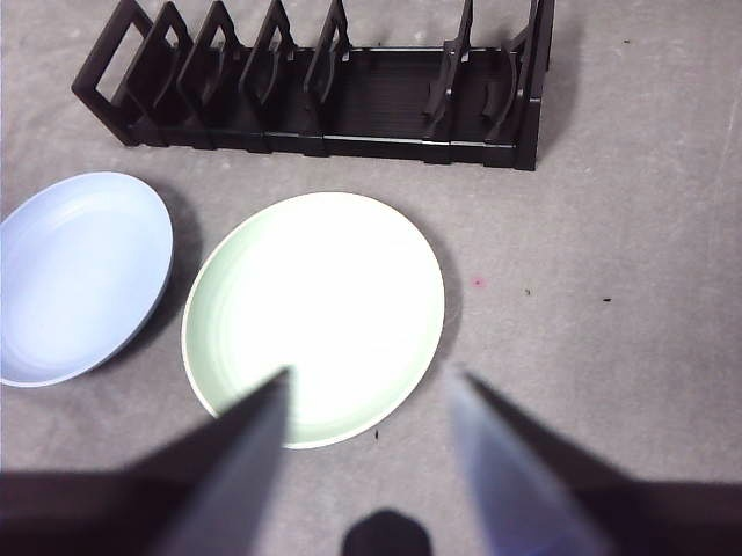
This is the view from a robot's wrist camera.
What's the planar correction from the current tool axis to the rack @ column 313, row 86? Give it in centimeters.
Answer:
Left by 5.3 cm, up by 6.3 cm
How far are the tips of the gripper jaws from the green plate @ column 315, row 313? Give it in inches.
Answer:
11.0 in
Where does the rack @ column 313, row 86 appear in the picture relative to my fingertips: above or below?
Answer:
Above
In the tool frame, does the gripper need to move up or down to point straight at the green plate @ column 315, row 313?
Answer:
Down
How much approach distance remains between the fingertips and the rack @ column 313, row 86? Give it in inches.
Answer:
13.1 in
